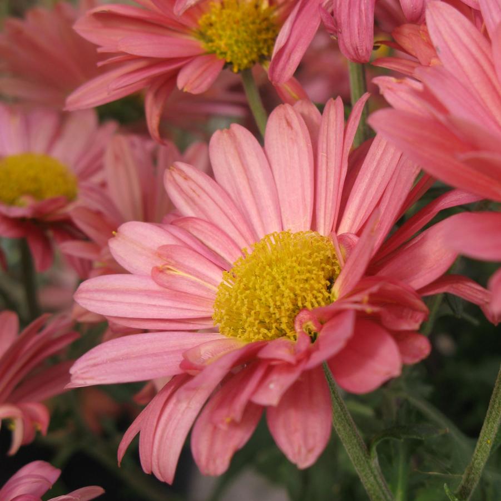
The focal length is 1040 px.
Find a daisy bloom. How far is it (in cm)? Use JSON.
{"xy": [269, 288], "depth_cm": 16.6}
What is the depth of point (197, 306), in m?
0.174
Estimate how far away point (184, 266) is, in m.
0.173
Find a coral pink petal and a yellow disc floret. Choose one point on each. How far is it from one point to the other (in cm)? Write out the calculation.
Coral pink petal: pixel (135, 357), depth ≈ 15.9 cm
Yellow disc floret: pixel (276, 286), depth ≈ 16.7 cm
Offset across the image ≈ 2.4 cm
Depth offset = 16.7 − 15.9 = 0.8 cm
Straight-line distance = √(offset across the image² + depth offset²) = √(2.4² + 0.8²) = 2.5 cm
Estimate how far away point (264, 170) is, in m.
0.177
